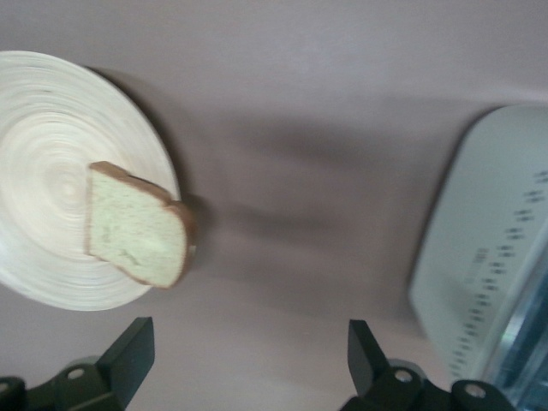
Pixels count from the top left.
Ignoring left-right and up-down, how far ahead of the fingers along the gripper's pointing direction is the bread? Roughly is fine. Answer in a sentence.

Looking down the gripper's axis, the fingertips are behind the bread by 20 cm.

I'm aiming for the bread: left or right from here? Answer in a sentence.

The lateral correction needed for the bread is to the left.

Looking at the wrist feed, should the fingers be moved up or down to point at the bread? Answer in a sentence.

For the jaws to point directly at the bread, the camera frame direction is up.

